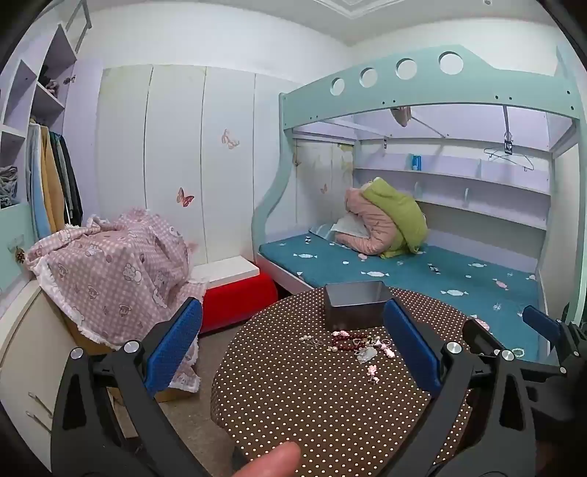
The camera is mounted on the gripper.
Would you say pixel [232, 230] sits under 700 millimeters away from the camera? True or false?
false
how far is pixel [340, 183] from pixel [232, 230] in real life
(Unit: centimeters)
115.3 centimeters
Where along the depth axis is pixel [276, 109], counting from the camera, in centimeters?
158.0 centimeters
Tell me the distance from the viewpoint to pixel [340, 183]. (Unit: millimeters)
2146 millimeters
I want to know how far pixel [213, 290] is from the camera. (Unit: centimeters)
126.9 centimeters
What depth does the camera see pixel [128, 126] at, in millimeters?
1003 millimeters
